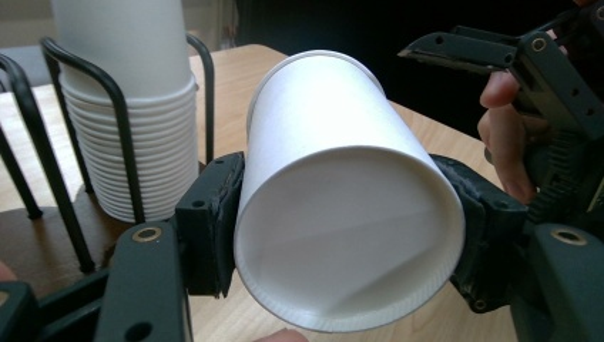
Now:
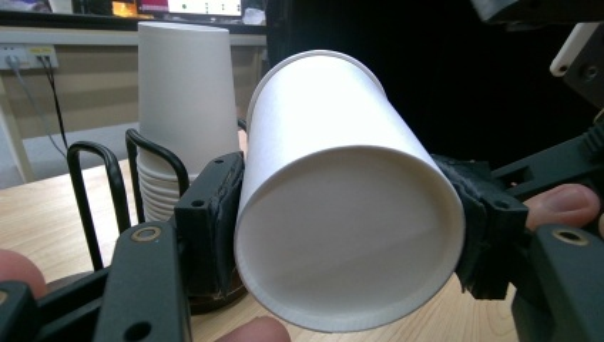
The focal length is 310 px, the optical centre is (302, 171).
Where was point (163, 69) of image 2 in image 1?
out of view
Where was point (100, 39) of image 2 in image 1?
out of view
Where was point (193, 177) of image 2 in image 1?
[132, 102]
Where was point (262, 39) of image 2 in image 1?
out of view
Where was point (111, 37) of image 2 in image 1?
out of view
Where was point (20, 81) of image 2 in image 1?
out of view
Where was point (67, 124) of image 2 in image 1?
out of view
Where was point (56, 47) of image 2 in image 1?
out of view
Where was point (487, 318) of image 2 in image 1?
hidden
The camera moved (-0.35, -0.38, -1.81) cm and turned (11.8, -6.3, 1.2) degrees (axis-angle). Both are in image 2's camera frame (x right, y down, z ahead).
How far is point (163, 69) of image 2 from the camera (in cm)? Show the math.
Same point in image 1: out of view, so can't triangulate
Depth by eye ≈ 17.8 cm
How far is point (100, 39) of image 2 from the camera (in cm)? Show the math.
Same point in image 1: out of view, so can't triangulate
Depth by eye ≈ 124.4 cm
